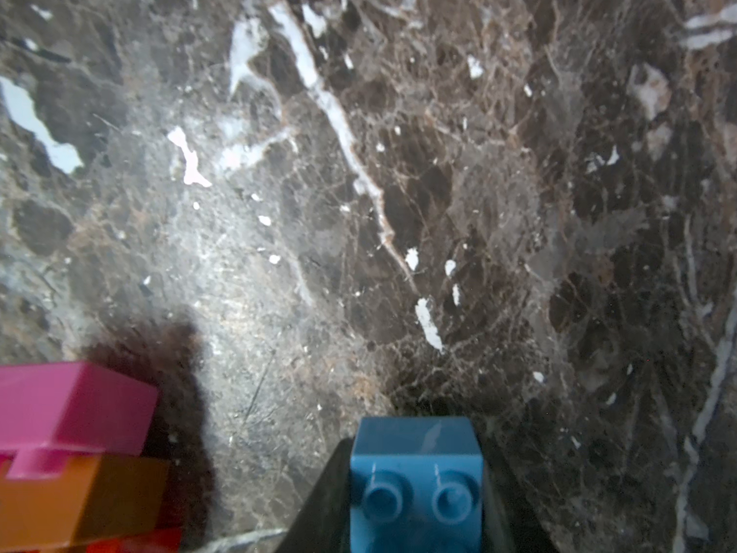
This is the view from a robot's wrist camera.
my fingertips and the blue brick at [415, 473], less than 42 mm apart?
[1] No
[2] Yes
[2] Yes
